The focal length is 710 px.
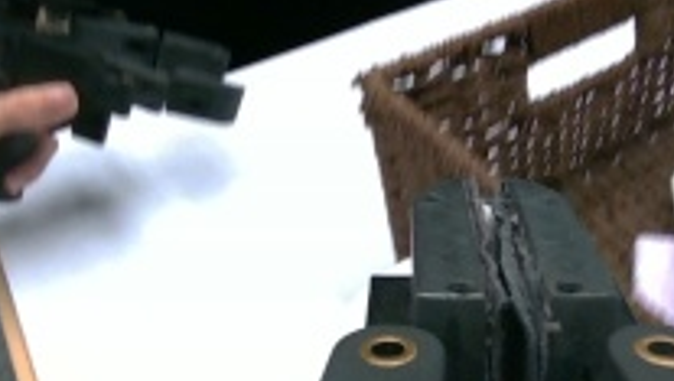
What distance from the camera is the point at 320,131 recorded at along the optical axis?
48.7cm

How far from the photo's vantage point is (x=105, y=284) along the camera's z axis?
0.395 m

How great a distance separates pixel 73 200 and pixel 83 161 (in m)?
0.045

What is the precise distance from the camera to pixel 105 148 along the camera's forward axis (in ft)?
1.672

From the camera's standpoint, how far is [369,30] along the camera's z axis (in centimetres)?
60.6

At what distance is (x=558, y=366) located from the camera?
7.5cm

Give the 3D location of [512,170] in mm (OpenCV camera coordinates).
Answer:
(92, -10, 361)

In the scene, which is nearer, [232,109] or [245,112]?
[232,109]

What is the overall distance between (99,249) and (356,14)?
107.5 centimetres

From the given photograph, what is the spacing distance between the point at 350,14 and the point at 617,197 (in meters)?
1.086

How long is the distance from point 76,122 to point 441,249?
34.2 centimetres

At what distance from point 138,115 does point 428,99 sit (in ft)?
0.964

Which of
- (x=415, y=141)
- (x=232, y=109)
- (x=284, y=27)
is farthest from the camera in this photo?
(x=284, y=27)

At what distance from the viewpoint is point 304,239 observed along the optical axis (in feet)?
1.313

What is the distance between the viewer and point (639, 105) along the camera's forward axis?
39.4cm

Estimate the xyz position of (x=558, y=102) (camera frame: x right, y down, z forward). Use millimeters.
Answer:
(114, -45, 354)

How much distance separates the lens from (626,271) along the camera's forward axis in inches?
13.15

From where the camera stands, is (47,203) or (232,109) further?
(47,203)

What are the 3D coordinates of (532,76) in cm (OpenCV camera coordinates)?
(14.4, -8.4, 50.7)

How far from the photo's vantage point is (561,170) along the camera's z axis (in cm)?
38.2

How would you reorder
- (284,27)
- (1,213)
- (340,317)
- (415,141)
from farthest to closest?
1. (284,27)
2. (1,213)
3. (340,317)
4. (415,141)

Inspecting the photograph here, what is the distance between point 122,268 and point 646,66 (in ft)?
1.024

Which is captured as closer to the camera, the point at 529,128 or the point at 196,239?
the point at 529,128
